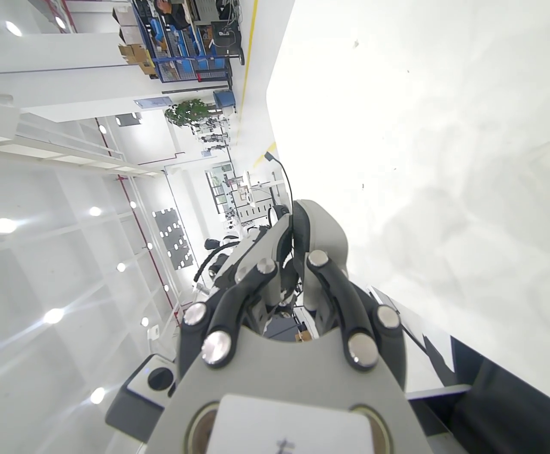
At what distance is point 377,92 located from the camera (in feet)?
0.84

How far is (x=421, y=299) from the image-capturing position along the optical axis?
28.1cm

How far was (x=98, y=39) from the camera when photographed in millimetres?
3574

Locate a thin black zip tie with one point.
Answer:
[285,176]

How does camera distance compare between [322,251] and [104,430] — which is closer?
[322,251]

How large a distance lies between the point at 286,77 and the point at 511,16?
46.3cm

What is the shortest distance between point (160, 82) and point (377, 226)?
5.40 meters

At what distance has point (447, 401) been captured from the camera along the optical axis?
1.677 feet

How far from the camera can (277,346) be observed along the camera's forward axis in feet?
0.21

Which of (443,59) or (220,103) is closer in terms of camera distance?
(443,59)

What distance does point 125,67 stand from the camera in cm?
376.7

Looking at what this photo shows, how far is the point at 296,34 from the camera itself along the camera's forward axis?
40.5cm

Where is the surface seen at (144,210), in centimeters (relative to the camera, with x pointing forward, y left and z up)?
(592.4, 456.6, 5.6)

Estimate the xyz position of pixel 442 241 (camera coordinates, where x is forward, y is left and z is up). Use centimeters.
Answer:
(22.9, -18.0, -3.5)

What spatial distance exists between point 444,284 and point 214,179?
6.42 metres

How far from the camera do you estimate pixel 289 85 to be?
50.5 cm

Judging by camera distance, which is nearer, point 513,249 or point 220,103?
point 513,249

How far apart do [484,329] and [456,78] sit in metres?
0.26
